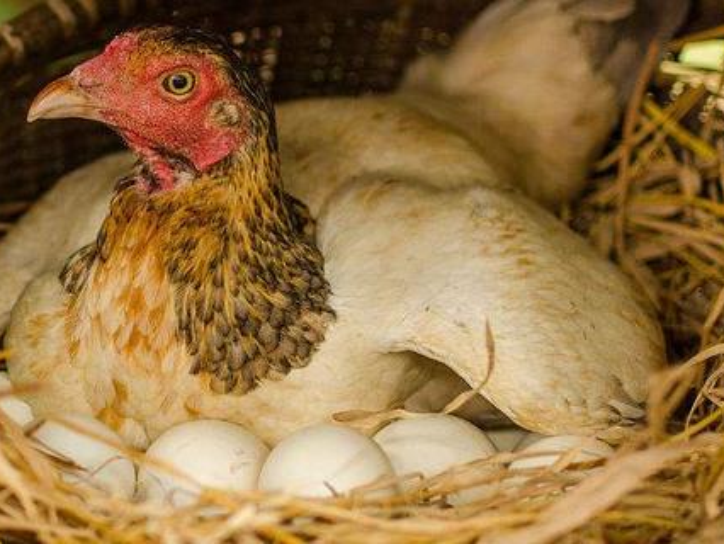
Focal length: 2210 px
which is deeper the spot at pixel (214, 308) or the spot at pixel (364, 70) Of the spot at pixel (214, 308) and the spot at pixel (364, 70), the one sitting further away is the spot at pixel (364, 70).
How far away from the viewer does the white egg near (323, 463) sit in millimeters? The depth of the white egg near (323, 463) is 784 mm.
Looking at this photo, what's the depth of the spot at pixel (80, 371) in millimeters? The distance from the camera to the spot at pixel (80, 371) is 857 mm.
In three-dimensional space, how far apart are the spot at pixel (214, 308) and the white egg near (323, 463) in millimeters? In the real scene, the spot at pixel (214, 308) and the white egg near (323, 463) are separated by 81 mm, point to point.
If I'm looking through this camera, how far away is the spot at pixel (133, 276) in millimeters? The z-distance from the camera to the spot at pixel (133, 276) is 836 mm.
